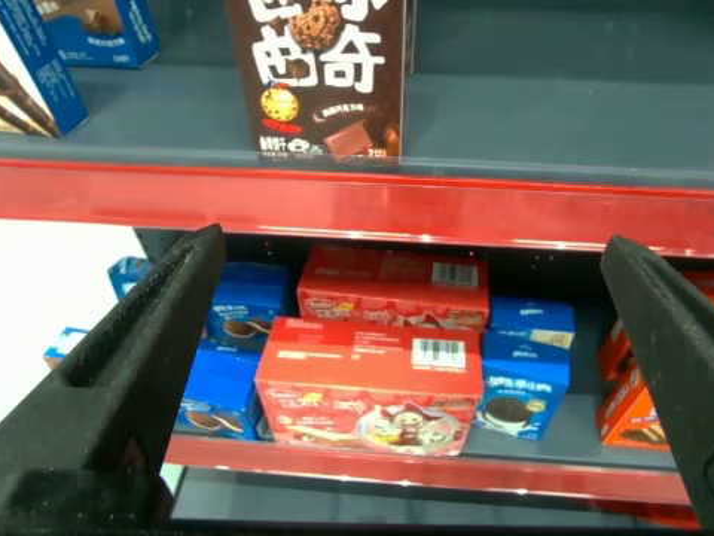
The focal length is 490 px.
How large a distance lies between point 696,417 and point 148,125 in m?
0.31

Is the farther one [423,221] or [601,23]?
[601,23]

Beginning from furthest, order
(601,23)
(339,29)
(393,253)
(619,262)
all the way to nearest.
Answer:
(393,253)
(601,23)
(339,29)
(619,262)

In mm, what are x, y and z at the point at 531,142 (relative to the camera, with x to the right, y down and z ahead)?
(107, -77, 293)

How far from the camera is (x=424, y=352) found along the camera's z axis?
0.47 m

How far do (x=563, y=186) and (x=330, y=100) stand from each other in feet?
0.44

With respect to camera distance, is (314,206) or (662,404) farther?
(314,206)

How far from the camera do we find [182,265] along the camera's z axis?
10.9 cm

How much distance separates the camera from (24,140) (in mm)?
296

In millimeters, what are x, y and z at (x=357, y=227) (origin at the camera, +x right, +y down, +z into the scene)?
(1, -23, 276)

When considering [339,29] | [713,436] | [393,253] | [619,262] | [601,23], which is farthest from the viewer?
[393,253]

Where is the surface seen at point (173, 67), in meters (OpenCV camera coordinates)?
(-0.134, -0.147, 0.360)

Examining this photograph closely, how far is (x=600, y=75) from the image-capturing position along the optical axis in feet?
1.17

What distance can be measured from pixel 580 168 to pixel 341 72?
5.69 inches

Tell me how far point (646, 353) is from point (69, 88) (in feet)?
1.08

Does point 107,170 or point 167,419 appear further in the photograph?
point 107,170

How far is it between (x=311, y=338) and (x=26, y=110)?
0.30 m

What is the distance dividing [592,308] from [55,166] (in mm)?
642

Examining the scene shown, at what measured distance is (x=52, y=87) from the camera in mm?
284

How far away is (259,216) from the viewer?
278mm

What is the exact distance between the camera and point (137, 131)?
298mm

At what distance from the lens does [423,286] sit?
0.54 meters

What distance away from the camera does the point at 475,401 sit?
17.61 inches
